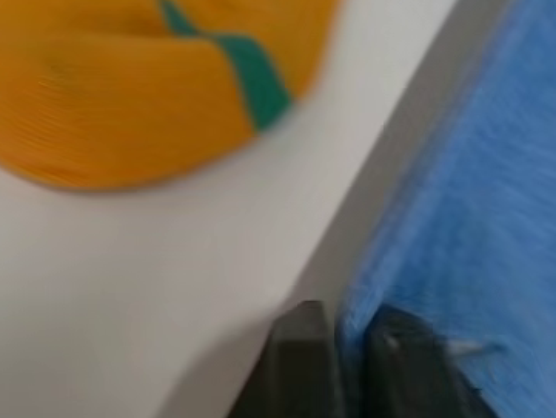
Estimate how far from the lens the spot at pixel column 347, row 190 is. Don't use digits.
Twelve centimetres
What is the distance between the camera and the spot at pixel column 552, row 275? Don't use digits.
Eleven centimetres
For this image, determine the depth of the spot at pixel column 549, row 62. Don't use digits.
Thirteen centimetres
What's the distance from my viewpoint to the spot at pixel column 22, row 80? Don't use digits.
Ten centimetres
Determine whether the spot at pixel column 502, row 113 is positioned at a distance of less than 6.1 centimetres from the camera.
No
How far is the spot at pixel column 502, row 113 from the spot at pixel column 347, row 190? Don't use digits.
Four centimetres
Please report the distance between the lens and the spot at pixel column 478, row 222. Don't use digits.
Eleven centimetres
